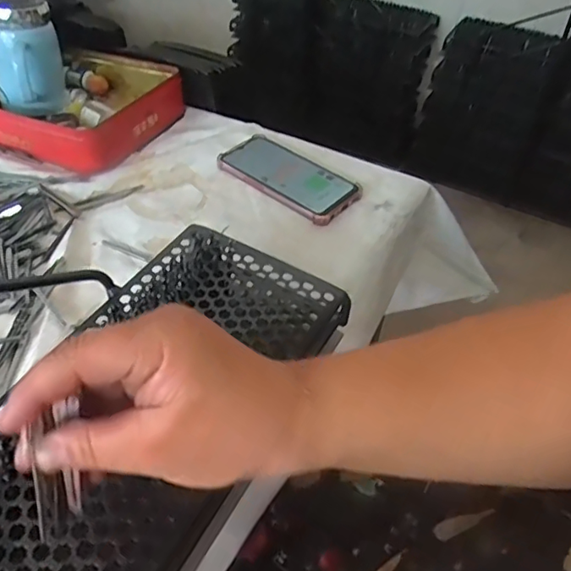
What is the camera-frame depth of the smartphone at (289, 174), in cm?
62.8
